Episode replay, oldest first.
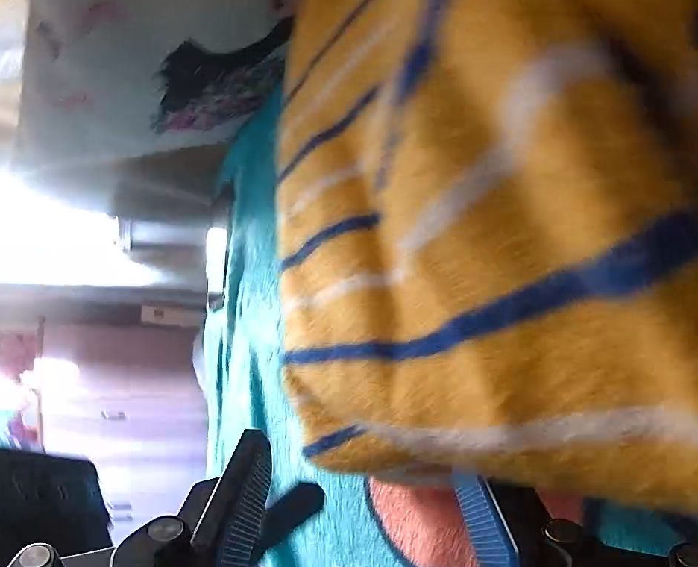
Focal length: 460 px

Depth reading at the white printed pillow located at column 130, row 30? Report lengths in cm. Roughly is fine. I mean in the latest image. roughly 27 cm
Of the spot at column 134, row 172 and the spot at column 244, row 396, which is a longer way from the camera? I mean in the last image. the spot at column 134, row 172
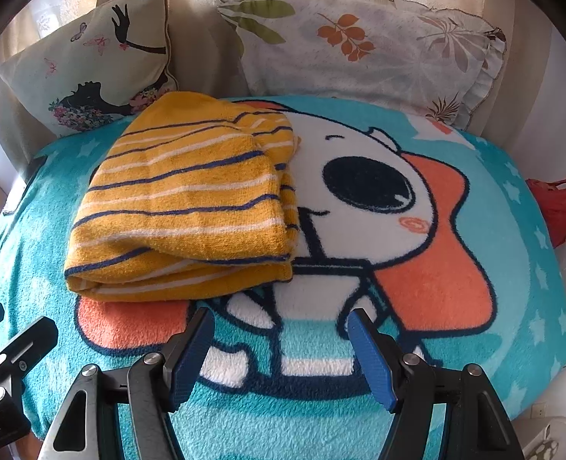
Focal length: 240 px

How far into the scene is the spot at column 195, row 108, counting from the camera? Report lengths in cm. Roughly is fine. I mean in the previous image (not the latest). roughly 39 cm
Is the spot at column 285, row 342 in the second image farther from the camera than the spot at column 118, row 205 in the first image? no
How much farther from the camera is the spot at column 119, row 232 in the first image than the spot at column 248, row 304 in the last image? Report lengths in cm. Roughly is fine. 96 cm
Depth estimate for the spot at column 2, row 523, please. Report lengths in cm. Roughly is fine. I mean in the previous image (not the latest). roughly 13 cm
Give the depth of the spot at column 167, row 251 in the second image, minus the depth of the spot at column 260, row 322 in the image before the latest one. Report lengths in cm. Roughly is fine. -25 cm
